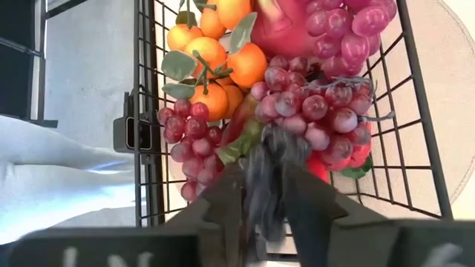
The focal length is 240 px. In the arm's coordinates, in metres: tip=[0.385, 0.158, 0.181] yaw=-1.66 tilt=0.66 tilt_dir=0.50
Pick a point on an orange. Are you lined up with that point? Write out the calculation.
Orange: at (180, 35)
Where the gripper would land if it went straight down: (308, 174)
Offset right in the picture ≈ -0.110 m
Offset up in the picture ≈ 0.142 m
Picture right, in the arm's axes = (cos(yaw), sin(yaw)) = (cos(-1.66), sin(-1.66)) = (-0.089, -0.996)
Picture up, in the arm's axes = (-sin(yaw), cos(yaw)) = (0.996, -0.089)
Move = offset right × picture right + offset up × picture up = -0.110 × (-0.089, -0.996) + 0.142 × (0.996, -0.089) = (0.151, 0.097) m
Target = tip + move = (0.385, 0.158) + (0.151, 0.097) = (0.536, 0.255) m
Length of the move = √(0.151² + 0.097²) = 0.179 m
Lined up (within 0.02 m)? 0.179 ≥ 0.02, so no
